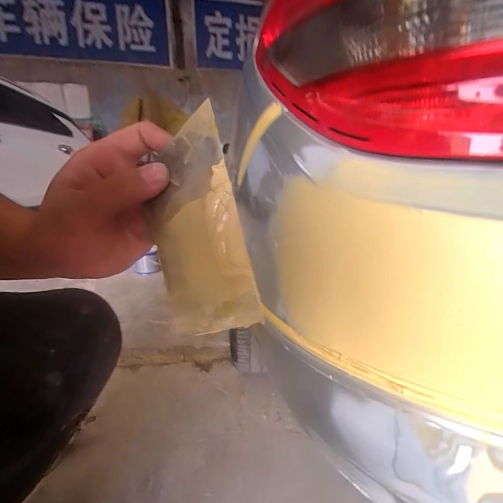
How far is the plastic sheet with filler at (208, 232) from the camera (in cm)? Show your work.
Opposite edges: (199, 105), (253, 325)
Real span ≈ 15.2 cm
Span in the image = √((253 − 199)² + (325 − 105)²) = 227 px
Focal length ≈ 300 px
Depth = focal length × real span ÷ span in the image = 300 × 15.2 ÷ 227 = 20.1 cm
